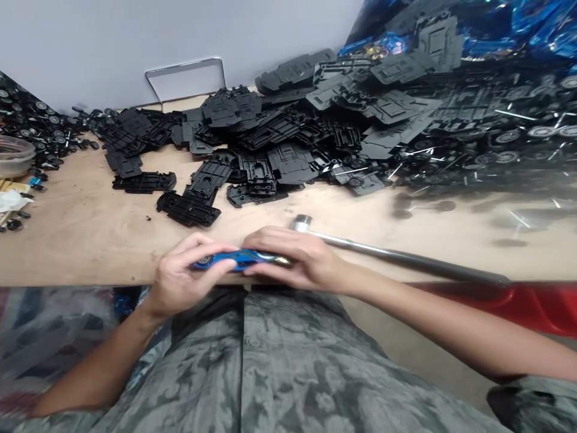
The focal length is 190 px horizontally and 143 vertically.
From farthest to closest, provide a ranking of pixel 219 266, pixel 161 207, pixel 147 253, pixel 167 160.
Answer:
1. pixel 167 160
2. pixel 161 207
3. pixel 147 253
4. pixel 219 266

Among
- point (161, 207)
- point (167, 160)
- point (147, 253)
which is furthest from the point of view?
point (167, 160)

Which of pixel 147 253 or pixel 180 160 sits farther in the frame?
pixel 180 160

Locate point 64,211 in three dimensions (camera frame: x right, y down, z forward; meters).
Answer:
(-0.420, -0.013, 0.238)

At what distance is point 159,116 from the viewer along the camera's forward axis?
0.330 meters

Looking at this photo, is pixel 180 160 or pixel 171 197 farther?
pixel 180 160

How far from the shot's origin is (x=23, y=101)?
23.0cm

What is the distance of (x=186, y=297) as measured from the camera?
177 mm

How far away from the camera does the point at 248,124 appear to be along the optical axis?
1.012 feet

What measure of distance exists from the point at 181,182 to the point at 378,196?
0.330 meters

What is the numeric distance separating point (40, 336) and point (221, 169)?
4.576 ft

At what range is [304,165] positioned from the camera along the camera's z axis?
0.306m

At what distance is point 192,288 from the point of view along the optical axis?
18.2 cm

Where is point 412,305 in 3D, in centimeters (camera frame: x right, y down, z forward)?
(11.8, 12.3, 25.2)

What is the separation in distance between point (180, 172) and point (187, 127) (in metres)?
0.106

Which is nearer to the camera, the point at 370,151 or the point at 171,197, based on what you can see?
the point at 171,197

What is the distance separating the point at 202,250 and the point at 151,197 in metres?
0.196

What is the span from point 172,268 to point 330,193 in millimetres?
281

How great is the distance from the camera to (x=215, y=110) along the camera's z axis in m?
0.311

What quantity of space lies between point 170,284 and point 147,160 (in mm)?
315

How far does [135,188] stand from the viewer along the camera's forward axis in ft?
0.901

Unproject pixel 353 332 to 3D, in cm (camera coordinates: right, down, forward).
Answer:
(9.0, 23.5, 33.9)

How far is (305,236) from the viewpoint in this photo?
0.232m
